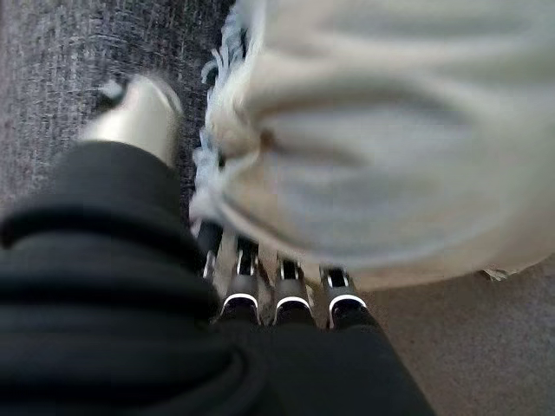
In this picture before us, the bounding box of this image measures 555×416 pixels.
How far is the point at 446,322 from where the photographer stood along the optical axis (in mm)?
371

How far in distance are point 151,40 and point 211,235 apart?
0.358ft

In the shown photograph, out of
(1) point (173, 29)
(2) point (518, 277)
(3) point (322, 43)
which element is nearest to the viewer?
(3) point (322, 43)

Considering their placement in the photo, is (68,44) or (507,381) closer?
(68,44)

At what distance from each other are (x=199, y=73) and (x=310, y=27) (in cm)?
8.6

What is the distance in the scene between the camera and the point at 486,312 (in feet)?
1.13

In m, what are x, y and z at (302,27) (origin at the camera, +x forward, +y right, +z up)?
(0.088, 0.015, 0.052)

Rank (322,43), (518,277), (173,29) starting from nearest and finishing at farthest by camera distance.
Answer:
1. (322,43)
2. (173,29)
3. (518,277)

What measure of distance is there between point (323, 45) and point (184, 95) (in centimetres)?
9.2

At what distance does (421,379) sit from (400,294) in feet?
0.38

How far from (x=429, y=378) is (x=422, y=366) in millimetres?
16

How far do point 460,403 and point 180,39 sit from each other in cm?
52.2

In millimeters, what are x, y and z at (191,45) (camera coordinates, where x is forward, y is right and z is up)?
(153, -37, 80)

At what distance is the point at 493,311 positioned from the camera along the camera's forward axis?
0.34m

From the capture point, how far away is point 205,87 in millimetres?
158

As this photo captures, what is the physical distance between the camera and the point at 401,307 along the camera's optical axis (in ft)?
1.33

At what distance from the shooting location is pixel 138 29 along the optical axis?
14.7 cm

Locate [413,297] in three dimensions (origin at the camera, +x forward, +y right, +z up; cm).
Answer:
(39.7, 22.7, -15.8)

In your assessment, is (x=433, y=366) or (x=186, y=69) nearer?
(x=186, y=69)

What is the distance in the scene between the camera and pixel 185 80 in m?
0.15

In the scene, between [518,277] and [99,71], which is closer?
[99,71]

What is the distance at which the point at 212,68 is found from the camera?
15.8 cm

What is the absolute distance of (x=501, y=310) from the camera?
33.5cm
